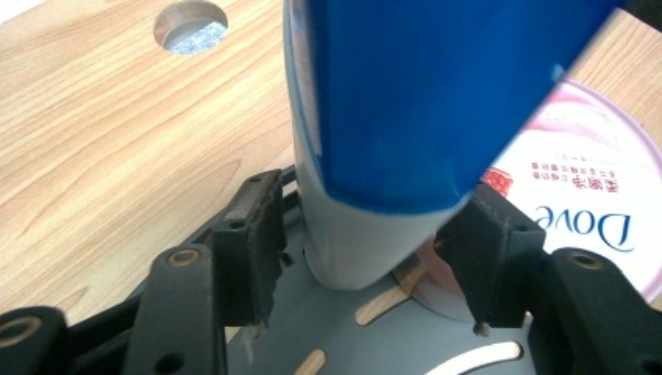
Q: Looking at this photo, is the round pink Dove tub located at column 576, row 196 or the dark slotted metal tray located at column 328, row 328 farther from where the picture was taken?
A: The dark slotted metal tray.
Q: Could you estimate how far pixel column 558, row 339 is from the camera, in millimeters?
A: Around 63 millimeters.
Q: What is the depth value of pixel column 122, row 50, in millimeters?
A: Around 221 millimeters.
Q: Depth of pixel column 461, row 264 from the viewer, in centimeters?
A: Around 9.0 centimeters.
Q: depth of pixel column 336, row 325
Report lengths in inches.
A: Around 6.4 inches.
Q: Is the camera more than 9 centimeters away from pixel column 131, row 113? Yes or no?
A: Yes.
